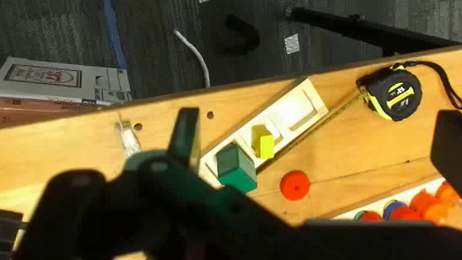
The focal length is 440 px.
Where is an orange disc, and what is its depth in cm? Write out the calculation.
Pixel: (294, 184)
Edges: (281, 192), (308, 178)
Size in pixels = √((308 - 281)² + (192 - 178)²) = 30 px
Actual size ≈ 3.7 cm
Distance = focal length · actual size / size in pixels = 440 · 3.7 / 30 = 54.3 cm
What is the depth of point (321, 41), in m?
1.54
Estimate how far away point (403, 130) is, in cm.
56.4
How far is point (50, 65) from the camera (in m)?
1.24
